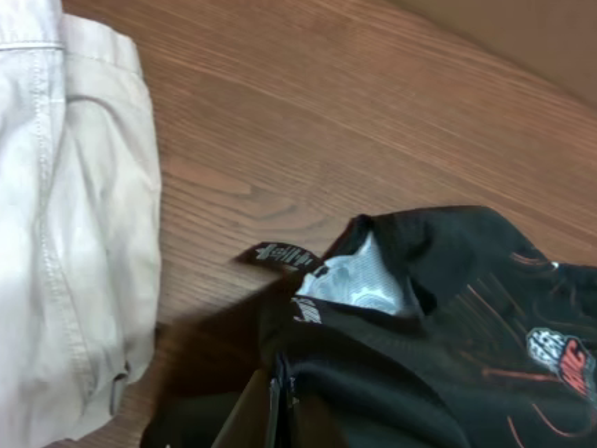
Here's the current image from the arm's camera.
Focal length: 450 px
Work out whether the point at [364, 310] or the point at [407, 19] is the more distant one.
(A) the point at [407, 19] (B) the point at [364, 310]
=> (A)
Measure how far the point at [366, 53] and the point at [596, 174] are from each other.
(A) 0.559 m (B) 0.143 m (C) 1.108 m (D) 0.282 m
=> (D)
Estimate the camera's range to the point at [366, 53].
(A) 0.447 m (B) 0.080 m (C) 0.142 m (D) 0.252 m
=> (A)
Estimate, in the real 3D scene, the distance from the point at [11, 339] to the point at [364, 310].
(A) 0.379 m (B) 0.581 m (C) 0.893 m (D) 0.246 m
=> (D)
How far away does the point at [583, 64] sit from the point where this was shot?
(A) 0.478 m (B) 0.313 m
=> (A)
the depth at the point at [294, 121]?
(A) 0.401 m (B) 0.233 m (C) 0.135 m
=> (A)
